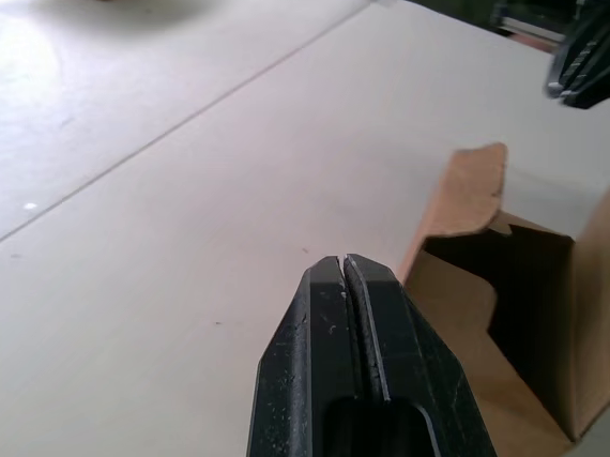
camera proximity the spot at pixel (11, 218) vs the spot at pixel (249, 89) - the spot at pixel (11, 218)
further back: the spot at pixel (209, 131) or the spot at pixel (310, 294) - the spot at pixel (209, 131)
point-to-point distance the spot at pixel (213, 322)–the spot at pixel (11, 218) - 127 mm
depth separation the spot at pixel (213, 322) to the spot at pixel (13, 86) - 101 mm
